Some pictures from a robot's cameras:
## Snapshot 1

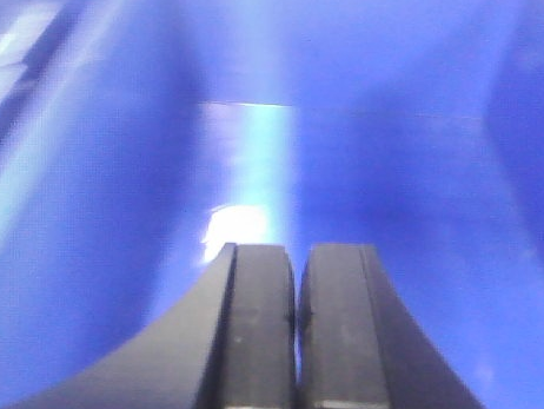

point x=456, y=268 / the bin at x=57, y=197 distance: 28.9 cm.
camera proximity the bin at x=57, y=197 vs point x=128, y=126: The bin at x=57, y=197.
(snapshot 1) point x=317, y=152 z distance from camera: 52.6 cm.
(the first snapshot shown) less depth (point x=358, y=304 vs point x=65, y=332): Point x=358, y=304.
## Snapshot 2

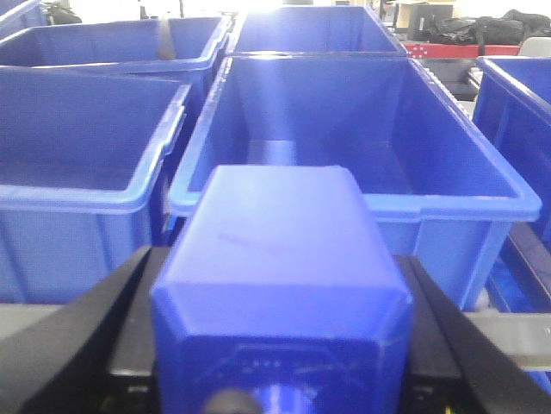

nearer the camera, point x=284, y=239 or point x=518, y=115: Point x=284, y=239.
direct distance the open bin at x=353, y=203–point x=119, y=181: 65.8 cm.
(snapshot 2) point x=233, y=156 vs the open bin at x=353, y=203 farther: Point x=233, y=156.
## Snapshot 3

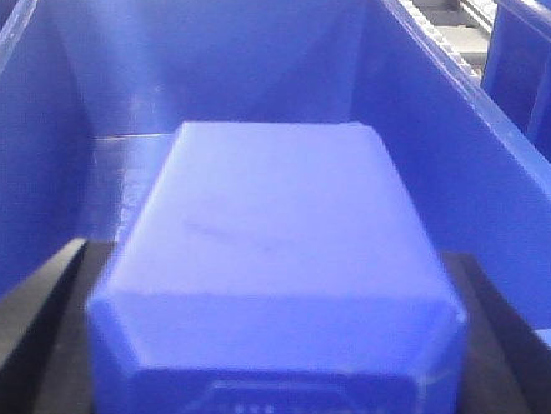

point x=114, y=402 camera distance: 6.7 cm.
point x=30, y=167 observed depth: 46.2 cm.
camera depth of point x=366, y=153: 10.1 cm.
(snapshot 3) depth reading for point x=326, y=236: 8.1 cm.
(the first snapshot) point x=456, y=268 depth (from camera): 43.4 cm.
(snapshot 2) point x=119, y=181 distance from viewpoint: 70.5 cm.
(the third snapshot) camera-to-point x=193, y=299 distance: 6.9 cm.
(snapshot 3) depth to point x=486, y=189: 39.5 cm.
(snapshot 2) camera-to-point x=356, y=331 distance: 6.6 cm.
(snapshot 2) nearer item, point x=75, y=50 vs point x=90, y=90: Point x=90, y=90.
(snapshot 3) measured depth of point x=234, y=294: 7.0 cm.
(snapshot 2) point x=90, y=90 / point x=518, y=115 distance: 65.2 cm.
